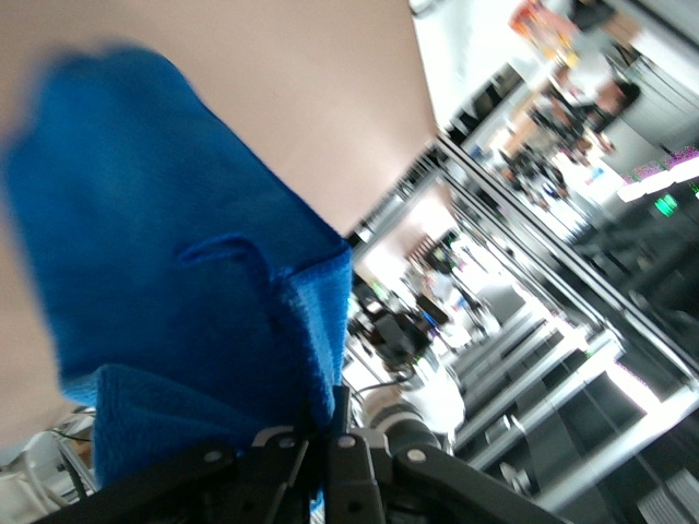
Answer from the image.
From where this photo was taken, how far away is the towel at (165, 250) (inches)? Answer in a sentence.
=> The towel at (165, 250) appears at a camera distance of 7.8 in.
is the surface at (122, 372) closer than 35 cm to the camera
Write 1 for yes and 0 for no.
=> 1
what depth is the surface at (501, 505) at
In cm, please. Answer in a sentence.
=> The surface at (501, 505) is at a depth of 9.1 cm.
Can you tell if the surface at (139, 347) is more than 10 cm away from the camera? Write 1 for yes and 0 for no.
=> 1
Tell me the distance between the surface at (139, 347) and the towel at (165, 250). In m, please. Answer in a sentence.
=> Measured point to point, the surface at (139, 347) and the towel at (165, 250) are 0.046 m apart.
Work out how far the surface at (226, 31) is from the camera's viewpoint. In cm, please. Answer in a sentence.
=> The surface at (226, 31) sits 50.4 cm from the camera.
